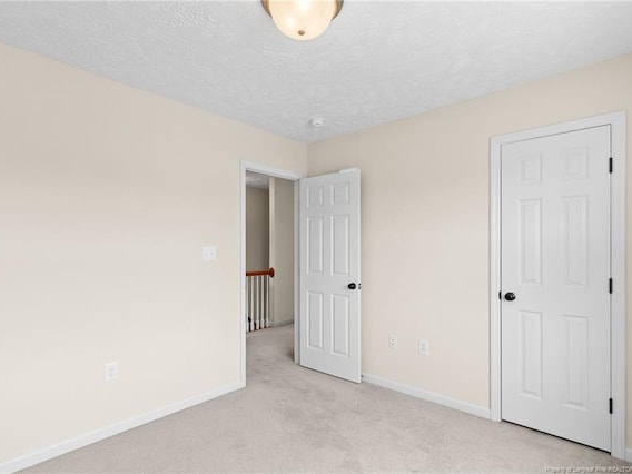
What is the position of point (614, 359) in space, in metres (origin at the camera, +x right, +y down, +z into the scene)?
(1.84, 0.76, 2.26)

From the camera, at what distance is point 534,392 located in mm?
2576

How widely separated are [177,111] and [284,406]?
2.54 m

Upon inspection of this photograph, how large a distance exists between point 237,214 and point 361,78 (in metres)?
1.58

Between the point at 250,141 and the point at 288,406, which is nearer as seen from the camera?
the point at 288,406

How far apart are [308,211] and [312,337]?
4.40 ft

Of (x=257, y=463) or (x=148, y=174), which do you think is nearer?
(x=257, y=463)

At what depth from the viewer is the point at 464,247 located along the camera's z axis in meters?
2.90

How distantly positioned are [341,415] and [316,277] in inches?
55.3

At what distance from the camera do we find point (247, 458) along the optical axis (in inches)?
86.9

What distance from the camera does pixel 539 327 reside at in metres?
2.56

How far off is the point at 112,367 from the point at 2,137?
1.60 meters

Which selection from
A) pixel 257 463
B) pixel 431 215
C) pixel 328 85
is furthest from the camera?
pixel 431 215

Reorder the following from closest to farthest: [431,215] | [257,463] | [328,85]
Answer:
[257,463], [328,85], [431,215]

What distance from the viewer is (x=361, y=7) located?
1725 millimetres

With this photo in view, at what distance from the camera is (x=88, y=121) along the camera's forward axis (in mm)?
2383

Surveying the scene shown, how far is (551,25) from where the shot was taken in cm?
190

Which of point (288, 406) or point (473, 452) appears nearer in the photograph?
point (473, 452)

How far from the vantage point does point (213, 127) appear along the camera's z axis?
10.3 ft

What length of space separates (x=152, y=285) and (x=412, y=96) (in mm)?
2445

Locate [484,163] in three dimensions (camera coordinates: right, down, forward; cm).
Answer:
(130, -57, 281)

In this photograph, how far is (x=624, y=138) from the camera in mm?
2239

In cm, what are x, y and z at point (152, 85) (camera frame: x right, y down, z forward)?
(-118, -110, 257)
